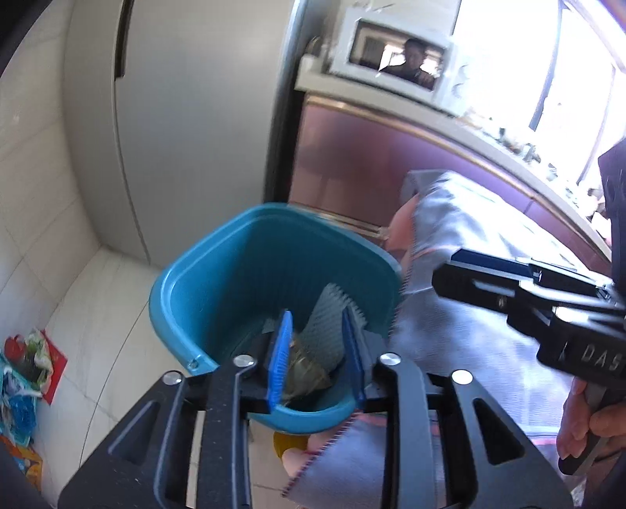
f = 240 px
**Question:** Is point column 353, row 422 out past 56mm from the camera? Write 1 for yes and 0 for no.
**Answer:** 1

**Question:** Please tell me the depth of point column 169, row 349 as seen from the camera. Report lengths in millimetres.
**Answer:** about 131mm

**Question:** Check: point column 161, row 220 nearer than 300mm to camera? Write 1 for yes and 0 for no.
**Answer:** 0

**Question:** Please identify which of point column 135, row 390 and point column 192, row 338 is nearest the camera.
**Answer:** point column 192, row 338

